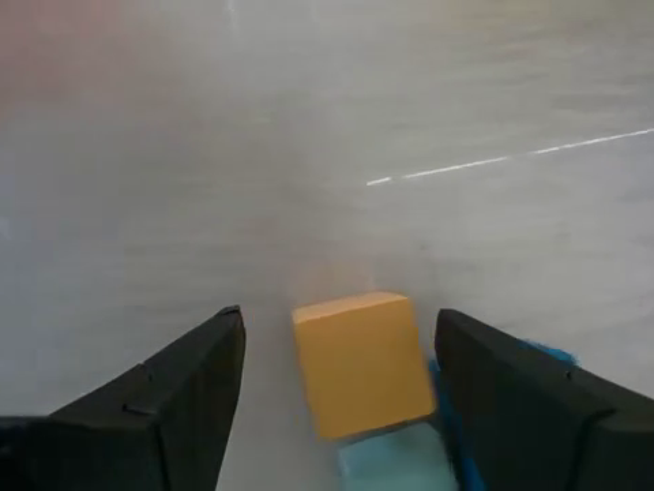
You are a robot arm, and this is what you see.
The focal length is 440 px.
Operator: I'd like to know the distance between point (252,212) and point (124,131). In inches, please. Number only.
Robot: 1.8
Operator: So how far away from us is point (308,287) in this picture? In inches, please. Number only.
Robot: 5.3
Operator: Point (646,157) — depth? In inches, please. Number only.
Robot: 5.9
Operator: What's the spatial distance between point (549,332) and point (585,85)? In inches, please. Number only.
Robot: 3.2
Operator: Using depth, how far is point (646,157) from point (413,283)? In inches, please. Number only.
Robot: 3.5
